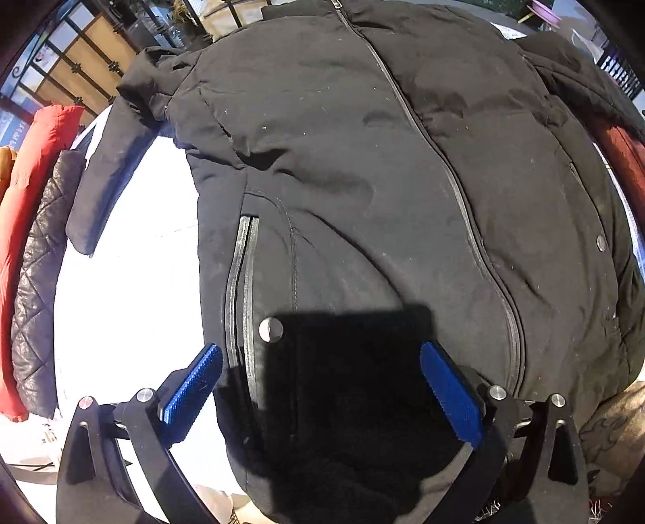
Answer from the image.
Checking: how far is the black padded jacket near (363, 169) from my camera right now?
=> 0.163 metres
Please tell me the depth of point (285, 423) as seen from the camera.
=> 0.128 metres
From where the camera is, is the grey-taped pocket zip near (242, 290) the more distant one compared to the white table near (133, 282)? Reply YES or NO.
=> NO
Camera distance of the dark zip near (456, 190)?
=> 0.148 metres
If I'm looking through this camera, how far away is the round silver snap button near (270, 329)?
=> 0.143 metres
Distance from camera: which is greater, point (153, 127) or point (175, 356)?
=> Point (153, 127)
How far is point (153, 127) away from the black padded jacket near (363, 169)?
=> 0.285 metres
